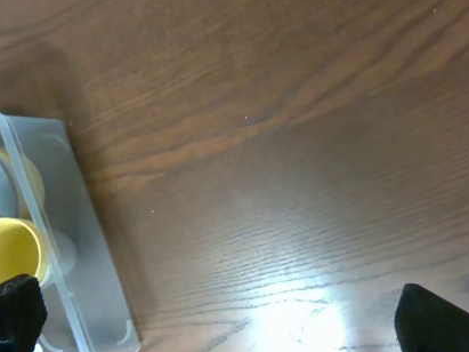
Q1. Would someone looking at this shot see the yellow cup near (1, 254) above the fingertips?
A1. Yes.

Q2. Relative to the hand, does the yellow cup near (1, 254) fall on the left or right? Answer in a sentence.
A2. The yellow cup near (1, 254) is positioned to the gripper's left.

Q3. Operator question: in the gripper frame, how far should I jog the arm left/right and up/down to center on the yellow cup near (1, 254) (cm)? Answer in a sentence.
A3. Aligning the claw with the yellow cup near (1, 254) in the gripper's frame takes 21.3 cm to the left and 15.2 cm down.

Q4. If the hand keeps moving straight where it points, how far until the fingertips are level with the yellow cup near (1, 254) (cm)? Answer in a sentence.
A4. Along where the gripper points, the separation between its tips and the yellow cup near (1, 254) is 22.6 cm.

